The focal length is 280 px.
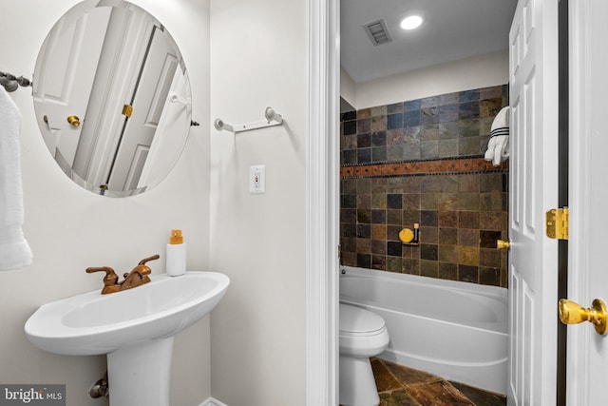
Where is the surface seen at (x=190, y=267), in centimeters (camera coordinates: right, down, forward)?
(-53, 30, 132)

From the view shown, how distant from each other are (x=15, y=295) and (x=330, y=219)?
102cm

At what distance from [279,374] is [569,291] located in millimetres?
1041

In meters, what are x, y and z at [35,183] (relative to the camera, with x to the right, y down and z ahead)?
(-0.83, -0.06, 0.88)

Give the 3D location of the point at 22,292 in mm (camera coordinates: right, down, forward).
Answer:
(-844, 268, 849)

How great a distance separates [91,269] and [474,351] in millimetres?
2028

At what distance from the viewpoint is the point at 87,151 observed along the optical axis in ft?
3.32

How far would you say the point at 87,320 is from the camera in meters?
0.89

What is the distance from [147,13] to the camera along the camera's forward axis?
1132 mm

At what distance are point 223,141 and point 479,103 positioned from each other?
2099 mm

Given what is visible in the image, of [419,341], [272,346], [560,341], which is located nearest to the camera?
[560,341]

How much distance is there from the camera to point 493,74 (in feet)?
7.41

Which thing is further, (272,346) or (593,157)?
(272,346)

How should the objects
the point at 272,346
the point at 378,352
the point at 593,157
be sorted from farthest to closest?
the point at 378,352, the point at 272,346, the point at 593,157

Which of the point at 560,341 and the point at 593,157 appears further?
the point at 560,341

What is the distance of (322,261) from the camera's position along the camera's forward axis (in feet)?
3.57

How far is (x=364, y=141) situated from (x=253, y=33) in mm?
1787

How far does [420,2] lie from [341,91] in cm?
94

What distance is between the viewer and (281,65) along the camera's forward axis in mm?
1173

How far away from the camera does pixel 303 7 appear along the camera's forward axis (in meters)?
1.12

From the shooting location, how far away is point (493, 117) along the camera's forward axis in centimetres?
224

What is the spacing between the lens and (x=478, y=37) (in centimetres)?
207

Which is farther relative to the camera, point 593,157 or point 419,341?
point 419,341
